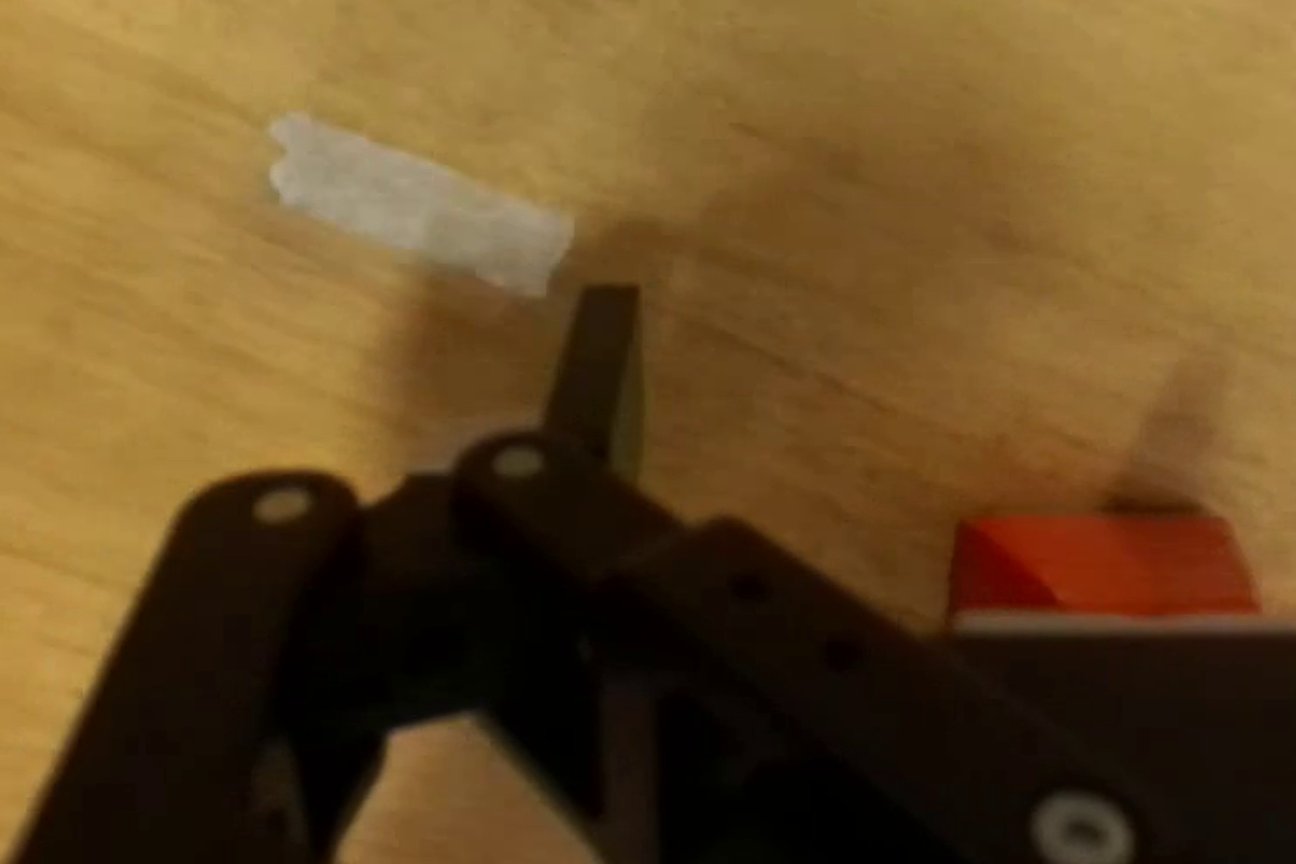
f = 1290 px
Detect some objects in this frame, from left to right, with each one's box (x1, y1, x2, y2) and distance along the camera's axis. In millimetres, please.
1. white tape strip: [270, 112, 574, 297]; 172 mm
2. red block: [950, 513, 1259, 618]; 177 mm

